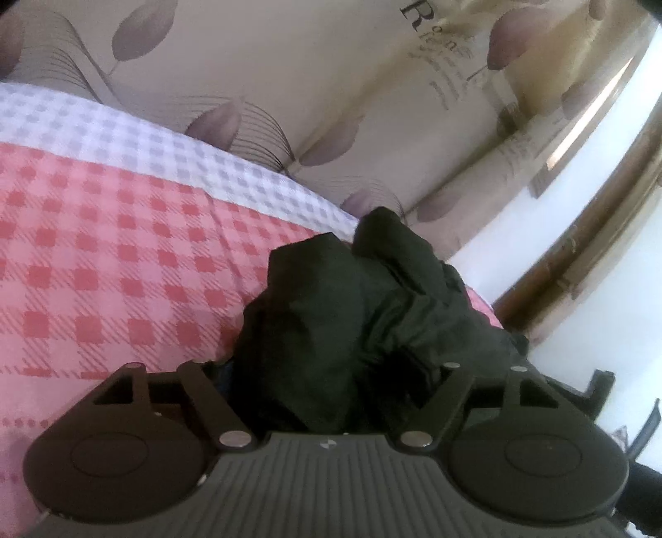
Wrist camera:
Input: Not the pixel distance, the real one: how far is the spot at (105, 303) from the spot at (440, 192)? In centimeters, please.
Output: Approx. 50.8 centimeters
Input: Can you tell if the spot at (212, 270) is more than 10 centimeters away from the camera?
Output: Yes
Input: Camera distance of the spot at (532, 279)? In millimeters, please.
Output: Approx. 1152 millimeters
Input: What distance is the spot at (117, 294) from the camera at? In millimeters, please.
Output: Approx. 107 millimeters
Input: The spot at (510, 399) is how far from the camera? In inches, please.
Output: Approx. 2.7 inches
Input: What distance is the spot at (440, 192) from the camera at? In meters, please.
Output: Approx. 0.494 meters
